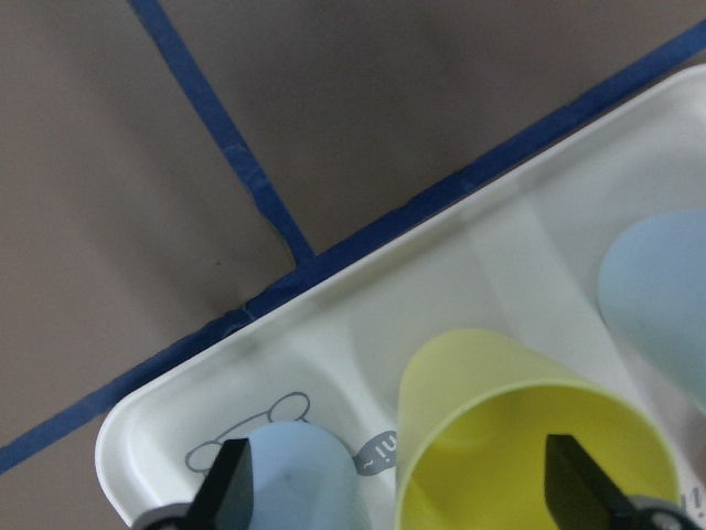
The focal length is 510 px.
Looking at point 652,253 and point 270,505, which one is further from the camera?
point 652,253

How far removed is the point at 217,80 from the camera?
0.194 meters

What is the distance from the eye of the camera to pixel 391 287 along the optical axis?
0.675 ft

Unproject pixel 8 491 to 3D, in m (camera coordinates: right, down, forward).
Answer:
(-0.148, 0.096, 0.217)

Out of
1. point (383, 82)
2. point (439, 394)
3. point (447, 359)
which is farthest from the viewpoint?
point (383, 82)

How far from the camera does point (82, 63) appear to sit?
191mm

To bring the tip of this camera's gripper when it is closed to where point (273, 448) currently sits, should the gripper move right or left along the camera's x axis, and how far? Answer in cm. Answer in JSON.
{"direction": "left", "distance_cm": 4.3}

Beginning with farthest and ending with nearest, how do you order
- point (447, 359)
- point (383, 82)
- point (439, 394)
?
point (383, 82)
point (447, 359)
point (439, 394)

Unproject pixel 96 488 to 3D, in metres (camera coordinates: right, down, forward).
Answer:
(-0.111, 0.095, 0.218)

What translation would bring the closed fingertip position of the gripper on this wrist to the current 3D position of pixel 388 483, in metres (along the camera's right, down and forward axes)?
(0.002, 0.036, 0.061)

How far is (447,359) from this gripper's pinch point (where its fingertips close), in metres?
0.035

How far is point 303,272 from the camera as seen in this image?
207 millimetres

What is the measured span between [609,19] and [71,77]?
0.206 m

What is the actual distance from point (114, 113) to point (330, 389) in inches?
5.41

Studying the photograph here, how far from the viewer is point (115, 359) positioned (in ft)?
0.688

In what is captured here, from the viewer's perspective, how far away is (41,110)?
19.3cm

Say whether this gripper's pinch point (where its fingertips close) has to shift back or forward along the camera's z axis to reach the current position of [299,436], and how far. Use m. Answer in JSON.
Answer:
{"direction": "forward", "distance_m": 0.043}

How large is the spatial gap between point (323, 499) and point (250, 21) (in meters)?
0.171

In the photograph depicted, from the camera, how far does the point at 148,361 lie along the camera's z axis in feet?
0.691

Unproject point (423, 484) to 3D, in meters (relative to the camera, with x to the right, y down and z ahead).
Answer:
(0.024, 0.077, 0.182)

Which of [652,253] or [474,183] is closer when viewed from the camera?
[652,253]

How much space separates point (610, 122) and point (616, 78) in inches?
0.70

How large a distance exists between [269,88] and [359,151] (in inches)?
1.63

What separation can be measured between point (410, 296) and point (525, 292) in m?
0.047

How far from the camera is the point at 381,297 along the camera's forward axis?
206 millimetres

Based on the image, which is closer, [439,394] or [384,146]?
[439,394]

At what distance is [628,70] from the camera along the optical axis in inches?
7.84
